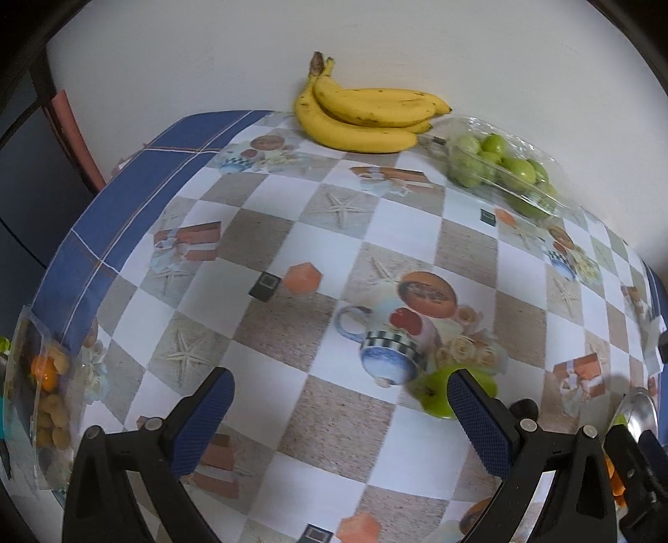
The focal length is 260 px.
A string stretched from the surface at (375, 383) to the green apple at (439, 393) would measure 5 centimeters.
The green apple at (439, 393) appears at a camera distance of 14 centimeters.
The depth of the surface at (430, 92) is 27 centimeters.
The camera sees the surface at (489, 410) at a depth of 7 centimeters.
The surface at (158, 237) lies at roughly 23 centimeters from the camera.
